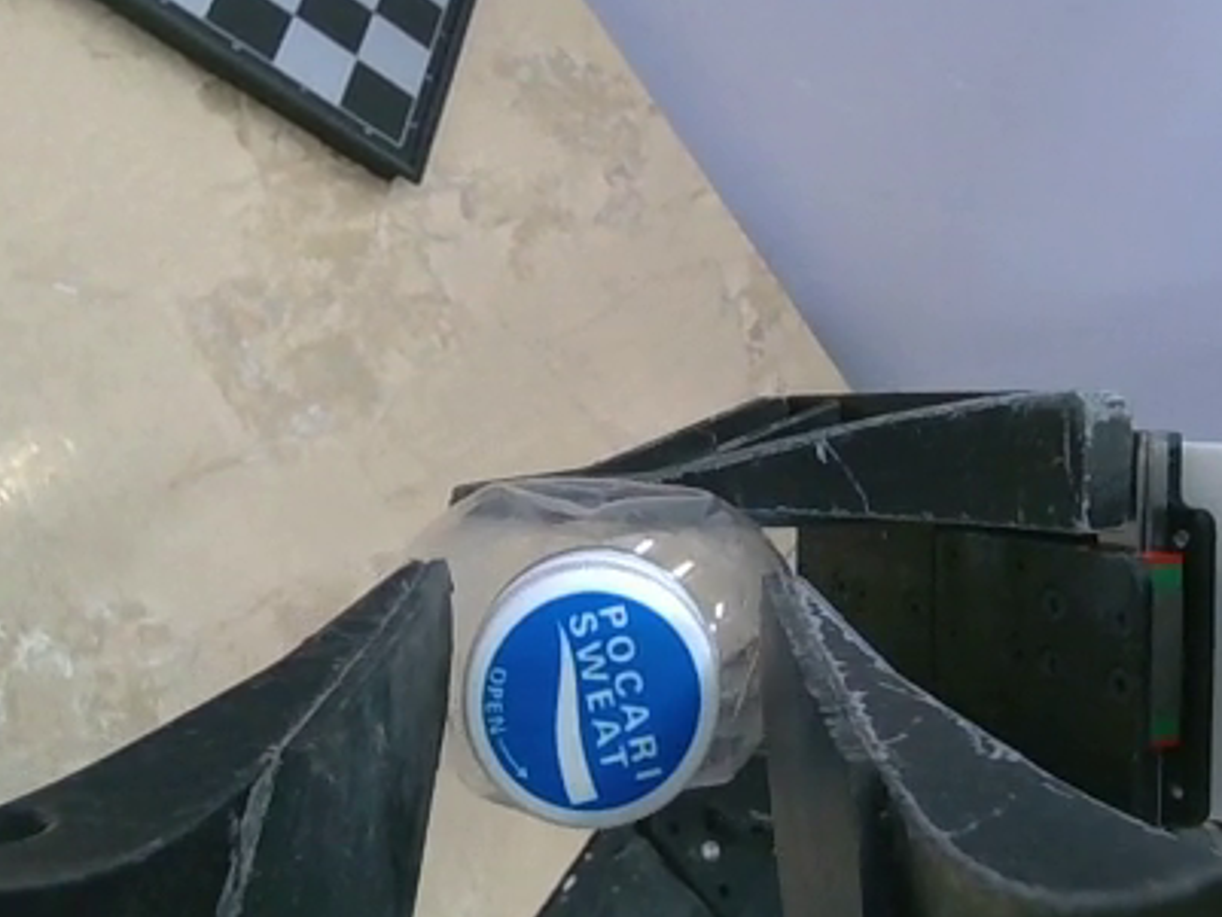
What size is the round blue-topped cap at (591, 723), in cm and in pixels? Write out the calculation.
Physical size: about 3.1 cm
Edges: (591, 549), (591, 827)
Size in pixels = 827 - 549 = 278 px
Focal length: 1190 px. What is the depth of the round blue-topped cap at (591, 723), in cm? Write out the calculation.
Distance = focal length * physical size / size in pixels = 1190 * 3.1 / 278 = 13.3 cm
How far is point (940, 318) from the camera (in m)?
0.786
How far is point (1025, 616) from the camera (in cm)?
20.1
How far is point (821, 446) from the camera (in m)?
0.207
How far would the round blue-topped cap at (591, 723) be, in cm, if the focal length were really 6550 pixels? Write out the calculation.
Distance = focal length * physical size / size in pixels = 6550 * 3.1 / 278 = 73.0 cm
